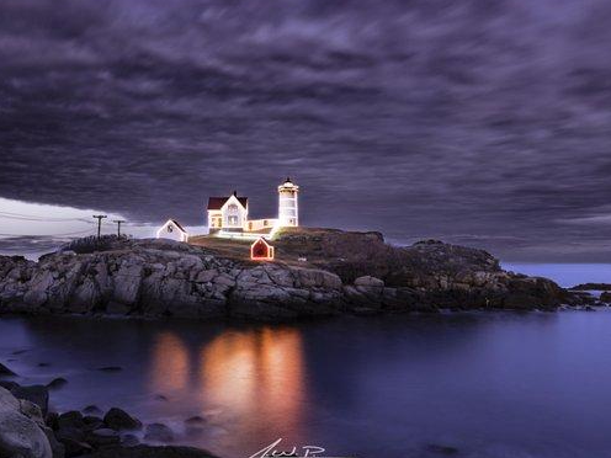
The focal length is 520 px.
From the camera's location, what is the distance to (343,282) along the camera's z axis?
2443 inches

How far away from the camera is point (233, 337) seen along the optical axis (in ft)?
140

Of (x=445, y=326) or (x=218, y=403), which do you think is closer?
(x=218, y=403)

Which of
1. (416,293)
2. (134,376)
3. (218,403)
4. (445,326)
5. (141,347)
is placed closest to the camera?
(218,403)

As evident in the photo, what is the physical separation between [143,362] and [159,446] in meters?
18.1

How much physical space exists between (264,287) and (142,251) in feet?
46.8

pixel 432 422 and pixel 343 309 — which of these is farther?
pixel 343 309

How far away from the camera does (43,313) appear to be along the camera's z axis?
54626 millimetres

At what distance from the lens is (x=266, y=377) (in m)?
30.2

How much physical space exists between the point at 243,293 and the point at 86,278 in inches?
653

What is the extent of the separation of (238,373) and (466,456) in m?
16.1

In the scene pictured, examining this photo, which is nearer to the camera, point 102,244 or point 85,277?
point 85,277

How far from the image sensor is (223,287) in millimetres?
53278

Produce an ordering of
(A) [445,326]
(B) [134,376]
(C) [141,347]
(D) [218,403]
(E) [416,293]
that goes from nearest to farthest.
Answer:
(D) [218,403] → (B) [134,376] → (C) [141,347] → (A) [445,326] → (E) [416,293]

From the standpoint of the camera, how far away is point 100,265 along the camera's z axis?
177 feet

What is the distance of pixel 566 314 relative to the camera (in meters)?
62.5

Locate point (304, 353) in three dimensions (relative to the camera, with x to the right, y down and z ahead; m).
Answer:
(-0.04, 8.98, 37.22)

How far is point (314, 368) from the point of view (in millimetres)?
33009

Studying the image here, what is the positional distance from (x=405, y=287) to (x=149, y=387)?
143 ft

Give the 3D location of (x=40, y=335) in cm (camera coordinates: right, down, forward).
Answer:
(-2208, 889, 4312)

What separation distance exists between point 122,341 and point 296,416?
22.9 meters

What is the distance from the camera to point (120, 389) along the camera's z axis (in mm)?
26157

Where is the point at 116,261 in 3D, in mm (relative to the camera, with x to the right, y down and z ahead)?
(-19700, 3433, 54125)
